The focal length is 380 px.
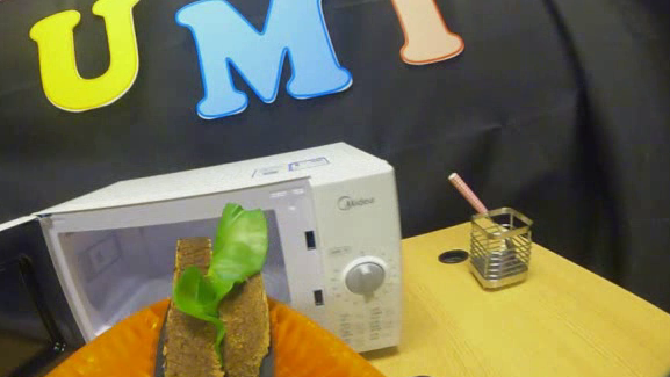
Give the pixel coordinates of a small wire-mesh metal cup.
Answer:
(501, 247)

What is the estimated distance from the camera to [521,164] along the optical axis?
802mm

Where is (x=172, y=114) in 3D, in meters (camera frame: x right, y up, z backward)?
(-0.348, 0.185, -0.755)

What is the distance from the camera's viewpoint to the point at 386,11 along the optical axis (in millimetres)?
751

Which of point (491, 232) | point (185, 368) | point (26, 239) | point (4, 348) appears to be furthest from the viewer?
point (491, 232)

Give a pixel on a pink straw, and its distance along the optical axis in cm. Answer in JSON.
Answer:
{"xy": [468, 191], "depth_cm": 56.2}

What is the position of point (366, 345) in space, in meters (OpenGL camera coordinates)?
(0.047, -0.199, -0.397)

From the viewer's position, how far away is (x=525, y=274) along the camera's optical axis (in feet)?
1.633

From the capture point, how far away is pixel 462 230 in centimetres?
77.4

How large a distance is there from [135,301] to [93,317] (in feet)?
0.331

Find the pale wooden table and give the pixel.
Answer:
(541,368)

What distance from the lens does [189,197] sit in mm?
348

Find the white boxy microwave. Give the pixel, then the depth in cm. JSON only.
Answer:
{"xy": [355, 203], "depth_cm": 34.6}

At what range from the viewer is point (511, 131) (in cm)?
79.4

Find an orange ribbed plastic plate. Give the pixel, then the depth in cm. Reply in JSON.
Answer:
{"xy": [315, 362], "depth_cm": 9.5}

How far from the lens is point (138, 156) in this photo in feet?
2.502

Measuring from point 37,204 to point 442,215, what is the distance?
0.980m

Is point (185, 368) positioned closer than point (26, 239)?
Yes

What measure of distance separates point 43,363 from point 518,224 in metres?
0.709

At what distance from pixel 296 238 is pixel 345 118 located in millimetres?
467

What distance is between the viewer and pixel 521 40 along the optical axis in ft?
2.488

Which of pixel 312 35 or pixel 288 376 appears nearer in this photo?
pixel 288 376
